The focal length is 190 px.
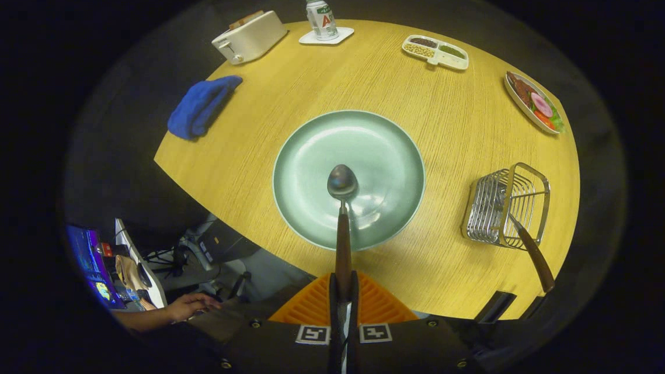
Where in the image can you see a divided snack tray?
(436, 51)

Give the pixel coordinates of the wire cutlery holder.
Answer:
(505, 205)

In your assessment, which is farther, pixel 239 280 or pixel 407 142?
pixel 239 280

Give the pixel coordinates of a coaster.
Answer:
[340, 37]

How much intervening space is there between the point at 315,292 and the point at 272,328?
50 millimetres

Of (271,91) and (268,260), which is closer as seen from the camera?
(271,91)

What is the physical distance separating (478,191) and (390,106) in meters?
0.21

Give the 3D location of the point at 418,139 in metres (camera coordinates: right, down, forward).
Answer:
(0.132, -0.088, 0.270)

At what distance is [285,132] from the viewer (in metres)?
0.32

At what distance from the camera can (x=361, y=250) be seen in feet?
0.75

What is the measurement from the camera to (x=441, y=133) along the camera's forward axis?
26.3 cm

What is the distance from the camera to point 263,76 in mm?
384

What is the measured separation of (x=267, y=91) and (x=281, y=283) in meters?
1.15

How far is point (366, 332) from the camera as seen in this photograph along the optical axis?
5.9 centimetres

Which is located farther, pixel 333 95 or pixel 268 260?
pixel 268 260

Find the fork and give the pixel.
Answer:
[531,249]

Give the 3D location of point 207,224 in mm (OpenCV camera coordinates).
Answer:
(-901, 287, 1138)

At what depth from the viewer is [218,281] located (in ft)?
3.60

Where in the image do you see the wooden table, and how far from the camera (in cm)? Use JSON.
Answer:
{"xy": [429, 100], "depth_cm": 28.2}

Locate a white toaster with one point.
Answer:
(248, 37)

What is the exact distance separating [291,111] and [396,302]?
1.177ft

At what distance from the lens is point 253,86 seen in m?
0.38

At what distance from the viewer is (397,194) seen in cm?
25.0
